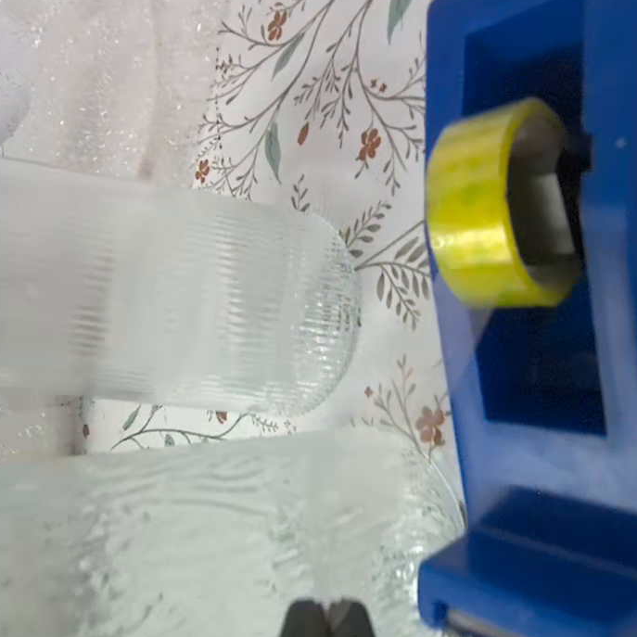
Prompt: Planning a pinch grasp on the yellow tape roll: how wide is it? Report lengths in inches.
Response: 1.1

